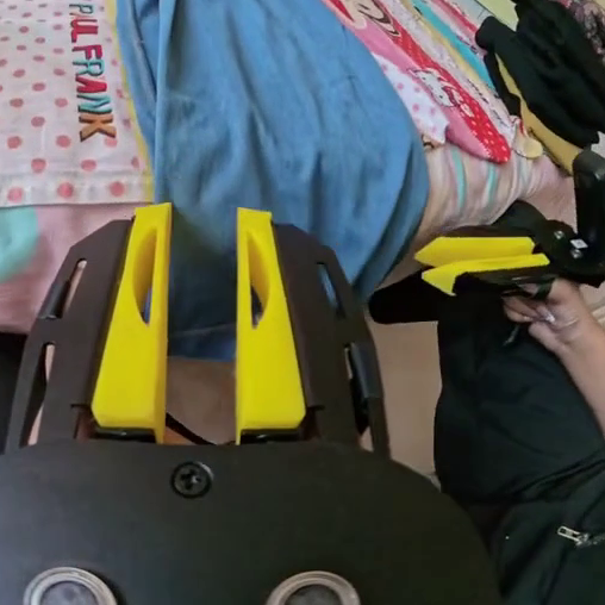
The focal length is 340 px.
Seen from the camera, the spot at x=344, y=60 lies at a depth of 36.7 cm.
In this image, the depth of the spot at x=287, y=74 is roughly 30.4 cm.
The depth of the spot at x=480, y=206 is 50.1 cm.
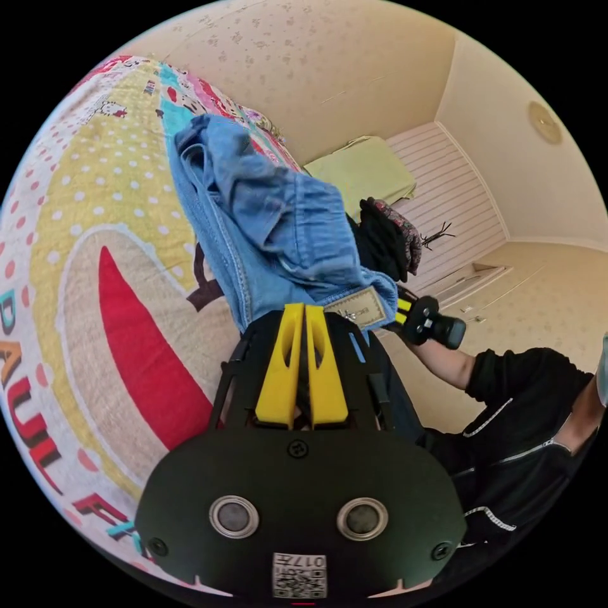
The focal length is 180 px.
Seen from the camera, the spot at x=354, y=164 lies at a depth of 206.5 cm.
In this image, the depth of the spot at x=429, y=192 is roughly 217.0 cm.
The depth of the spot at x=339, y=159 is 209.3 cm.
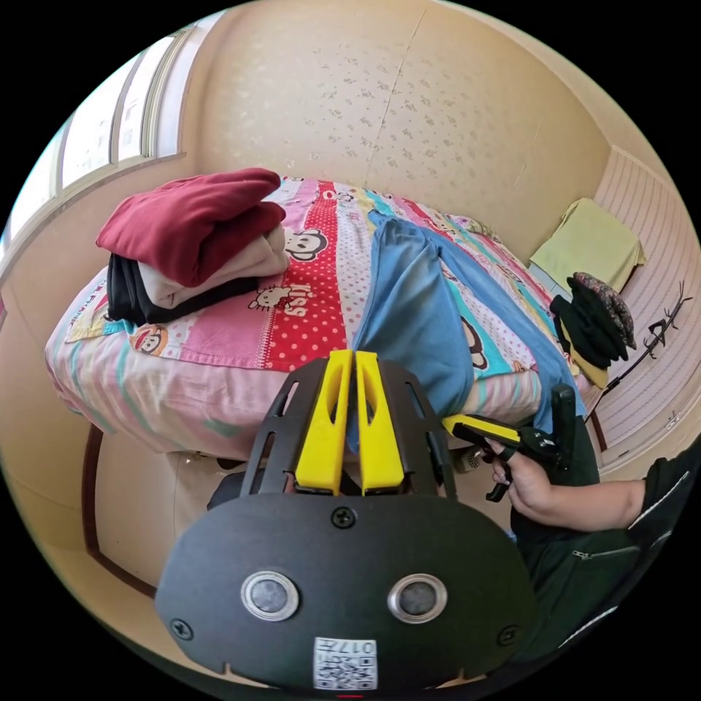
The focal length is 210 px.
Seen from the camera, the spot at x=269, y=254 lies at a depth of 37.5 cm.
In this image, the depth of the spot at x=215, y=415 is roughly 28.3 cm.
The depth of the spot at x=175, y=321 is 30.4 cm.
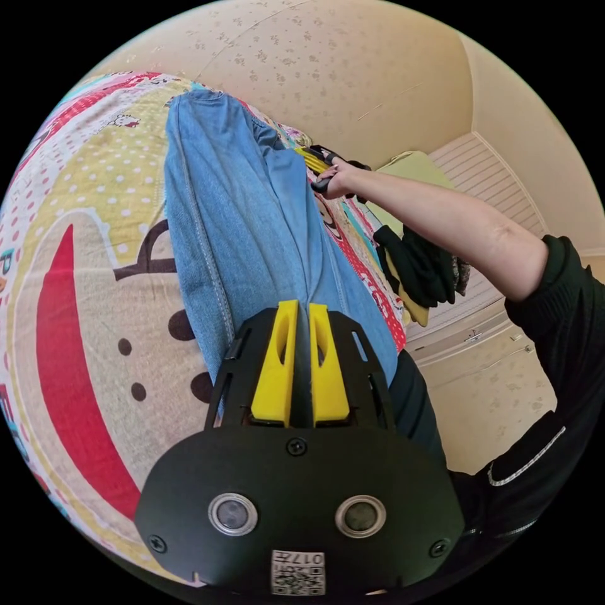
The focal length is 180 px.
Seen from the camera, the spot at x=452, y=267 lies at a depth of 63.8 cm.
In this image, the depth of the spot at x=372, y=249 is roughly 87.8 cm.
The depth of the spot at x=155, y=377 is 7.1 cm.
